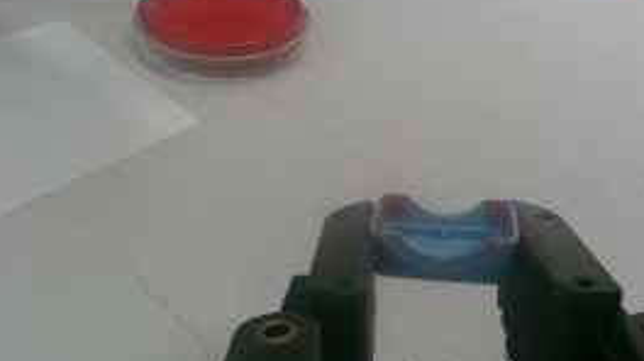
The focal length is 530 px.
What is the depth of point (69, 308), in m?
0.15
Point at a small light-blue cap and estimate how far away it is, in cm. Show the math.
Pixel: (442, 237)
Edge pixels: (373, 234), (515, 243)
Size in the image = √((515 − 373)² + (243 − 234)²) = 142 px
Physical size ≈ 2.2 cm
Distance = focal length × physical size ÷ size in the image = 530 × 2.2 ÷ 142 = 8.2 cm
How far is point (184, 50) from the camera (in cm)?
22.6
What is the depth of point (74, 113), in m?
0.21
